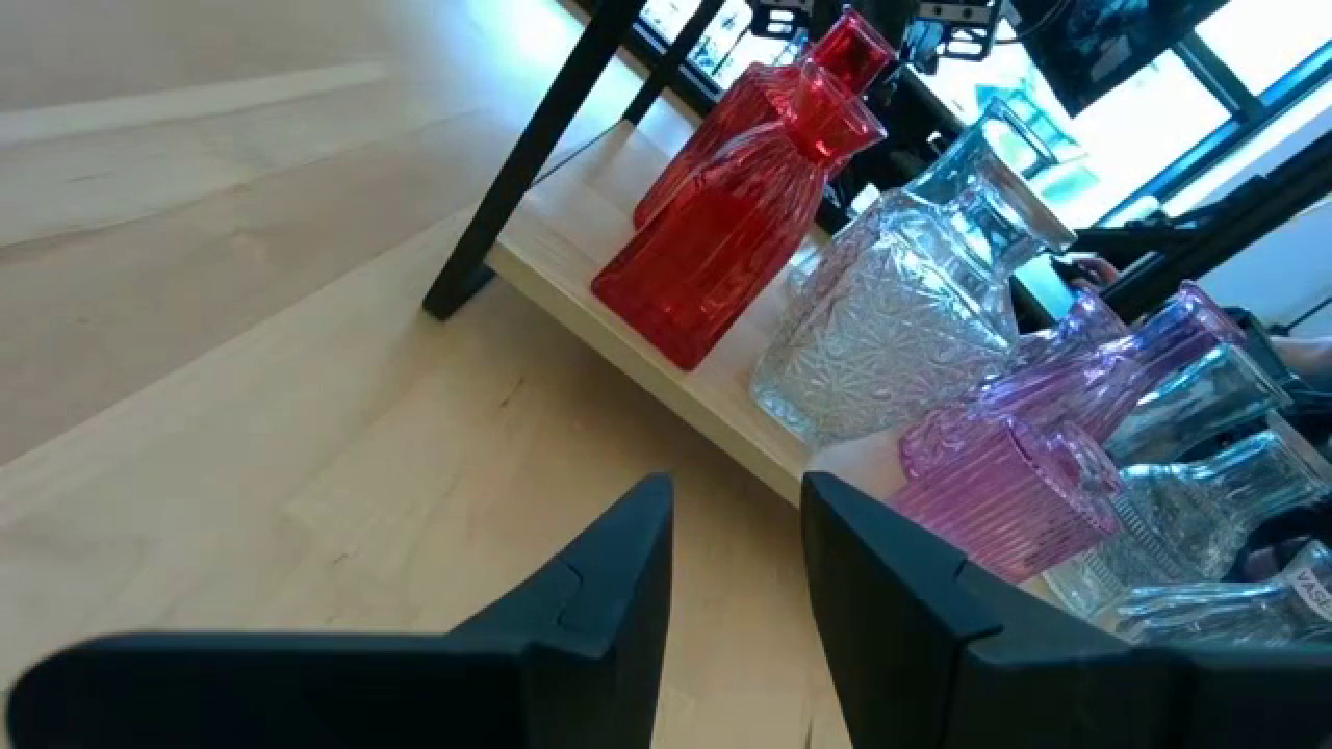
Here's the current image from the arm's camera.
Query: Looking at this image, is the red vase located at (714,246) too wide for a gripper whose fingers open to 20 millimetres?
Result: Yes
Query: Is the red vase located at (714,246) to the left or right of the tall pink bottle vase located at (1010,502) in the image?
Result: Left
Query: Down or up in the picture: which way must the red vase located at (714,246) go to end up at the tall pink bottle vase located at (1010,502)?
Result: Down
